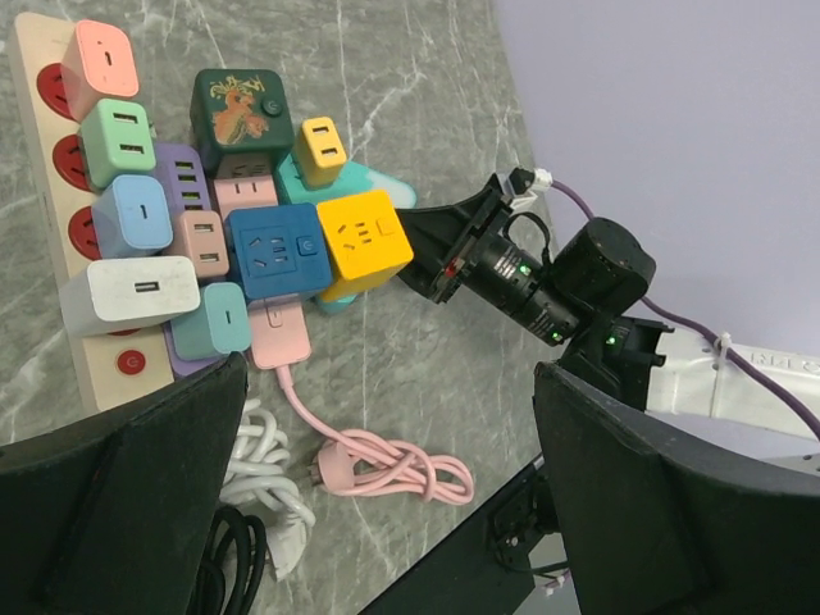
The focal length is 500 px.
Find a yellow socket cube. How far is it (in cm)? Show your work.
Location: (368, 246)
Endpoints: (349, 197), (370, 288)
Apparent size = √((370 − 349)² + (288 − 197)²) = 93 px
Actual size ≈ 7.1 cm
Distance from the camera = focal length × actual size / apparent size = 500 × 7.1 / 93 = 38.2 cm
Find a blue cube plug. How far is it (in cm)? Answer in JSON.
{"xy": [132, 218], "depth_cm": 27.6}
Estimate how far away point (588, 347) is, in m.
0.427
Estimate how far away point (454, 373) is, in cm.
56.3
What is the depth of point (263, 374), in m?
0.396
